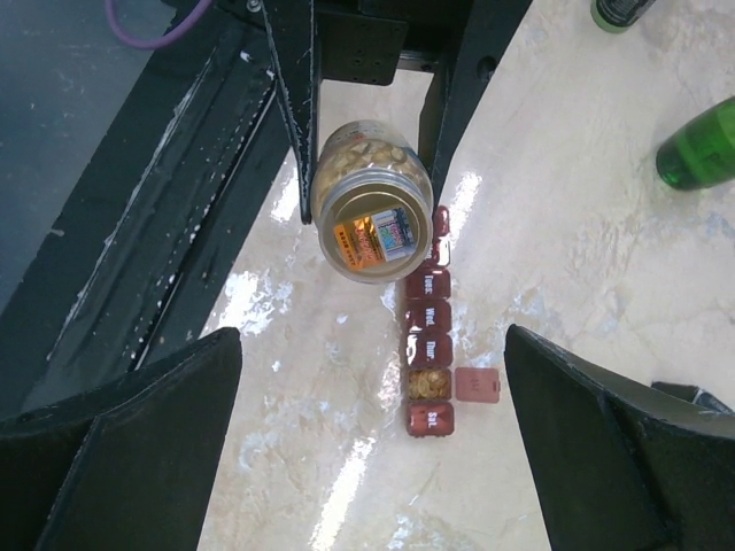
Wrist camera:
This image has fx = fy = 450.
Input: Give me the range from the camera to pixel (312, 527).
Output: ~0.377 metres
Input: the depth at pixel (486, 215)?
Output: ~0.432 metres
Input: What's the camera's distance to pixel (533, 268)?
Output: ~0.430 metres
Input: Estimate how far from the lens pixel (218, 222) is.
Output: ~0.406 metres
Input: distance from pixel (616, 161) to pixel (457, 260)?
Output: ~0.198 metres
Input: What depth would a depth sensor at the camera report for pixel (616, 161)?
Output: ~0.455 metres
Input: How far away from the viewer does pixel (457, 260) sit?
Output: ~0.423 metres
